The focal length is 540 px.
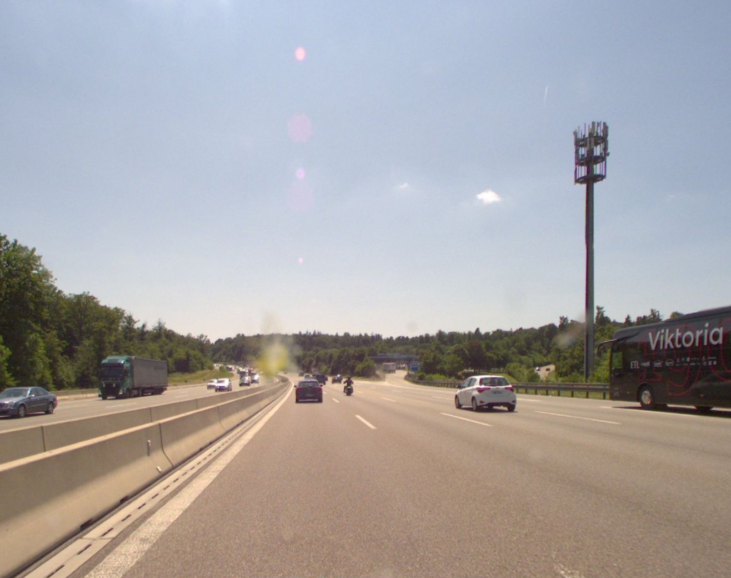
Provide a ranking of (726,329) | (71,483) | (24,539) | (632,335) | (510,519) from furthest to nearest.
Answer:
(632,335), (726,329), (510,519), (71,483), (24,539)

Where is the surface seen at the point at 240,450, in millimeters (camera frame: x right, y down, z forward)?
(-2865, 3555, 11484)

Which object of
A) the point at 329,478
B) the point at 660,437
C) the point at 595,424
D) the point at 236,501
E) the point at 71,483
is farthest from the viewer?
the point at 595,424

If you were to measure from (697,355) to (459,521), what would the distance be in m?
17.8

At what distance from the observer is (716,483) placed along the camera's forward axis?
308 inches

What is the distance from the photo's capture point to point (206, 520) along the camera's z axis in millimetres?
5464

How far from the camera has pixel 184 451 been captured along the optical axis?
972 centimetres

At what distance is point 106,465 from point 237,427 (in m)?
11.0

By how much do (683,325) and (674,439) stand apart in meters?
9.59

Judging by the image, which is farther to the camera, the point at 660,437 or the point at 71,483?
the point at 660,437

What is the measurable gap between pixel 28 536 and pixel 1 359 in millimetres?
80230

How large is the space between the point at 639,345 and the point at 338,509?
20.7 meters

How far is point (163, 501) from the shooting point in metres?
6.45

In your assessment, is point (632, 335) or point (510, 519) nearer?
point (510, 519)

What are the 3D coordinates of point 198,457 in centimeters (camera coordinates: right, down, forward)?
(-350, 340, 1046)

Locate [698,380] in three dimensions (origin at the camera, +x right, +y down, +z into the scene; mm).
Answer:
(11211, 3233, 19831)

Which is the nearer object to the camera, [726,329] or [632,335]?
[726,329]

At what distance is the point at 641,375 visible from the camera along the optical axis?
22.8 metres

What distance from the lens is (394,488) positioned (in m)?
7.32

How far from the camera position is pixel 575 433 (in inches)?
573

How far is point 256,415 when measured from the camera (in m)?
22.7

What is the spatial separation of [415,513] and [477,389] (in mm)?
17292

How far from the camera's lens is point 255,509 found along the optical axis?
19.5 feet
